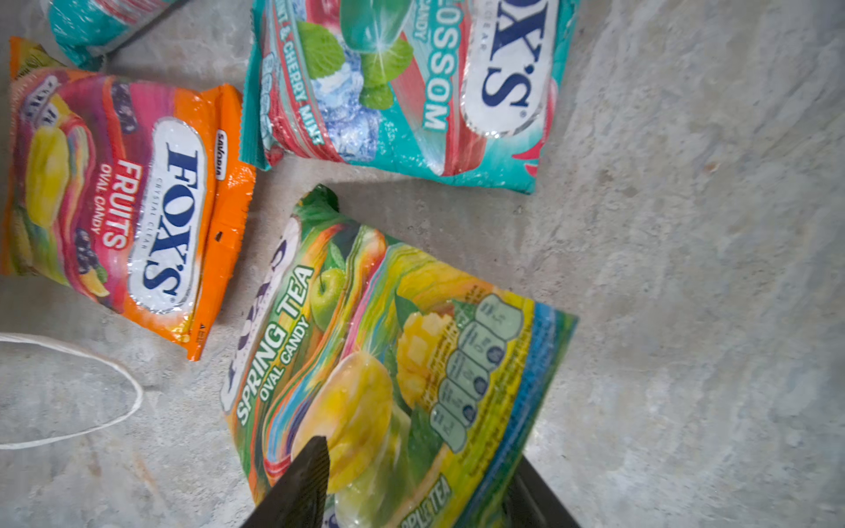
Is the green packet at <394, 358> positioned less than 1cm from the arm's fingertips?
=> No.
